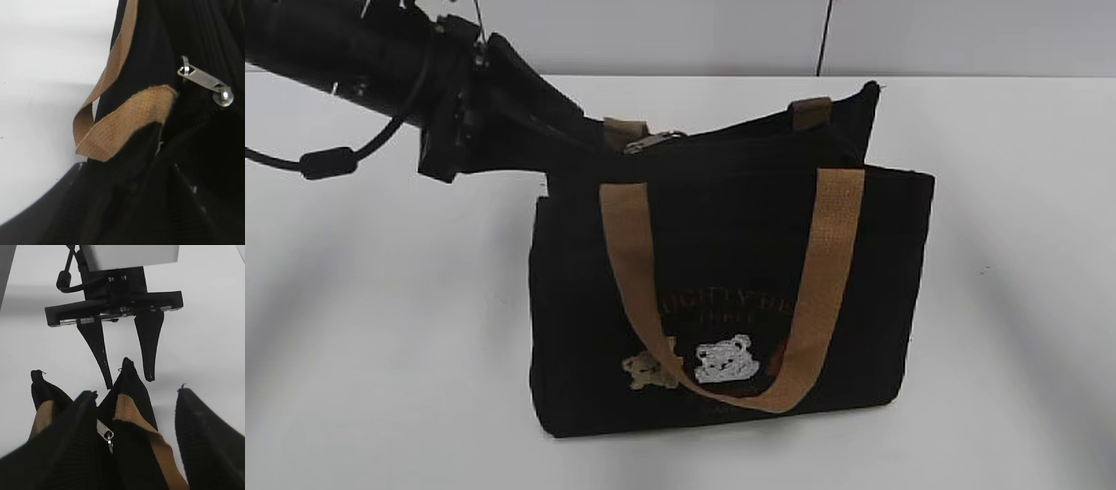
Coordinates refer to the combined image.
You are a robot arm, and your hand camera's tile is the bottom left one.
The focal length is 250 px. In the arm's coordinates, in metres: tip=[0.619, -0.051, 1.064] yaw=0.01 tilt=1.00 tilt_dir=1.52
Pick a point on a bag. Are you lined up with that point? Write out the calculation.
Bag: pixel (126, 368)
Where the gripper would land if lowered vertically: (124, 459)
Offset right in the image ≈ 0.001 m
Offset up in the image ≈ 0.087 m
Image right, in the arm's axes = (cos(yaw), sin(yaw)) = (cos(0.01), sin(0.01)) = (1.000, 0.010)
Image up, in the arm's axes = (-sin(yaw), cos(yaw)) = (-0.010, 1.000)
Move = offset right × image right + offset up × image up = 0.001 × (1.000, 0.010) + 0.087 × (-0.010, 1.000) = (0.000, 0.087) m
New position = tip + move = (0.619, -0.051) + (0.000, 0.087) = (0.619, 0.036) m
Length of the move = √(0.000² + 0.087²) = 0.087 m
Lined up (within 0.02 m)? 0.087 ≥ 0.02, so no
